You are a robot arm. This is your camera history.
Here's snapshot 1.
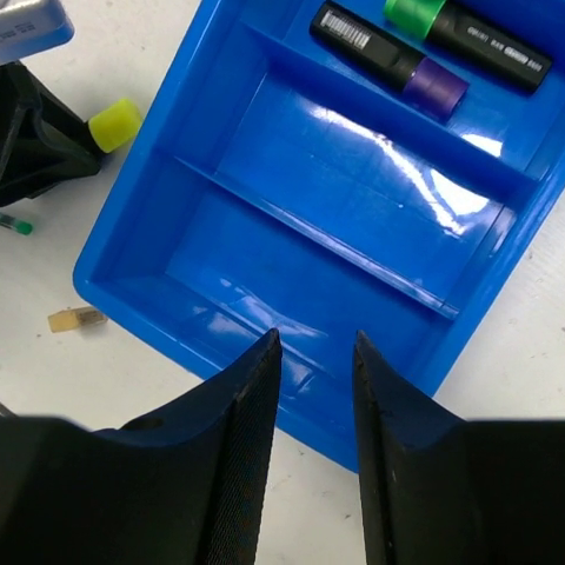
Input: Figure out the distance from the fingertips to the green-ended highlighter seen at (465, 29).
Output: The fingertips are 22.4 cm from the green-ended highlighter seen at (465, 29).
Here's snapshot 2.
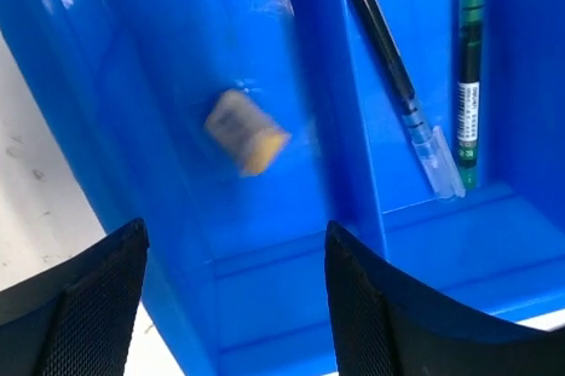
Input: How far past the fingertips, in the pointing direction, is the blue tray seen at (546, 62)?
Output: 8.2 cm along the approach axis.
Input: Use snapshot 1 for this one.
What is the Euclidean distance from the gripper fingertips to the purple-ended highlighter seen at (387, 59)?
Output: 20.6 cm from the fingertips.
